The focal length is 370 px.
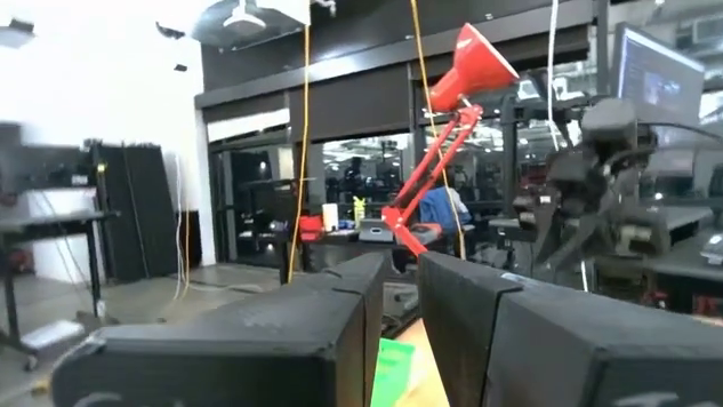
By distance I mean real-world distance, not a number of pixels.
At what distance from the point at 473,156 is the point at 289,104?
180.5cm

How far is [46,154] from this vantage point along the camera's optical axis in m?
2.73

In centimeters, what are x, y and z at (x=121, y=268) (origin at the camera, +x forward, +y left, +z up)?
(400.7, 260.3, -70.1)

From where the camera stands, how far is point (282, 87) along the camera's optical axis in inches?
141.93

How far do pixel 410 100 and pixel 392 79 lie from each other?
0.779 ft

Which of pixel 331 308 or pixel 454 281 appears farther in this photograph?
pixel 454 281

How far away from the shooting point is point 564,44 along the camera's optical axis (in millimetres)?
2852

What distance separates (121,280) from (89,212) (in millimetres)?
1411

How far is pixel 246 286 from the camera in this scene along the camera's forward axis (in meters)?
3.93

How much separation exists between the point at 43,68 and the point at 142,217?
166.9 centimetres

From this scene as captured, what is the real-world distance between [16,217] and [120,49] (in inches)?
83.04

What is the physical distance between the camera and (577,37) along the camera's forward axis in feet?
9.22

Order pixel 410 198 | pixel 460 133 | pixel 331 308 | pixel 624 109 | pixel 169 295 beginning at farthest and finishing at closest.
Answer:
pixel 169 295 > pixel 410 198 > pixel 460 133 > pixel 624 109 > pixel 331 308

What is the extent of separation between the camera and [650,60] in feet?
2.90

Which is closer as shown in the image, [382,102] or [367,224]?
[367,224]

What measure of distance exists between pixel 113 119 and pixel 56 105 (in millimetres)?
486

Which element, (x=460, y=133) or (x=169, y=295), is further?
(x=169, y=295)

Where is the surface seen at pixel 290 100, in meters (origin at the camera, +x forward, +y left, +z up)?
(3.590, 0.685, 1.000)

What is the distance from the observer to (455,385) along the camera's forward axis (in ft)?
0.25

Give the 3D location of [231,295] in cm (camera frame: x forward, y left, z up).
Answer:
(364.4, 128.3, -90.6)

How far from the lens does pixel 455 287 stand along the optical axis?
2.96 inches

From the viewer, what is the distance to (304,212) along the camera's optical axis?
109.16 inches

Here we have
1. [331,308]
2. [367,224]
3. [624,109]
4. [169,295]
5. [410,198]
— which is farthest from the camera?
[169,295]
